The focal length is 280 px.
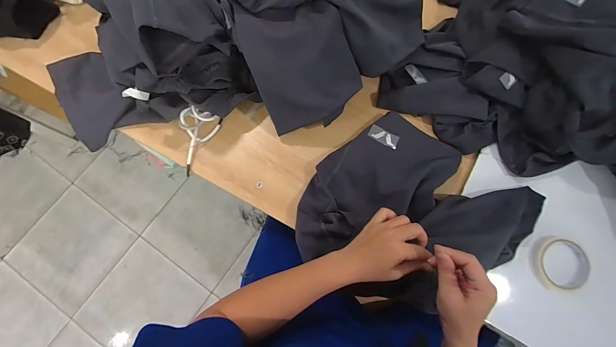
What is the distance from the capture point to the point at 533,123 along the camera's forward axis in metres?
0.513

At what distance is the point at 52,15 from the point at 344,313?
32.94 inches

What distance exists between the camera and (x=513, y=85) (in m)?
0.498

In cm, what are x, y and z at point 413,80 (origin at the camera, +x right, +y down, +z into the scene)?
(20.6, -18.1, 54.8)

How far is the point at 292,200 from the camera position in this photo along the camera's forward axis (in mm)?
521

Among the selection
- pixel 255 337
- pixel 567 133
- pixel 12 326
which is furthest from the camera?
pixel 12 326

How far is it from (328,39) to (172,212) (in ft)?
3.590

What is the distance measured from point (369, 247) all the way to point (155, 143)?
43.3cm

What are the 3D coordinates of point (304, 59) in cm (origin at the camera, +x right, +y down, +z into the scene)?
(-0.6, -17.6, 43.4)

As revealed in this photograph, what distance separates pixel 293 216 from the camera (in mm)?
514

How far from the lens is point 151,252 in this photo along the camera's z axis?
119.9cm

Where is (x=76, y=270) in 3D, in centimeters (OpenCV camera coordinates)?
(-98.6, 41.5, 120.2)

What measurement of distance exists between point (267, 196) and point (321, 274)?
181 mm

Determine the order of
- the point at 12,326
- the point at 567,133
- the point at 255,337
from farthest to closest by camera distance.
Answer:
the point at 12,326 > the point at 567,133 > the point at 255,337

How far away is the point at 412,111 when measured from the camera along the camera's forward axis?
557 millimetres

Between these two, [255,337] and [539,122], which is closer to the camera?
[255,337]

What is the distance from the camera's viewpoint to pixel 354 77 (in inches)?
18.65

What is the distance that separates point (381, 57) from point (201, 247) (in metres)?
1.089

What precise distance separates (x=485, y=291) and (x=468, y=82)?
36.2 centimetres

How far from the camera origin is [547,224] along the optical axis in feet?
1.831

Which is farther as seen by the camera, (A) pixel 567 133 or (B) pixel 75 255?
(B) pixel 75 255

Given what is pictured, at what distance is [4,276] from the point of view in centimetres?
119.1
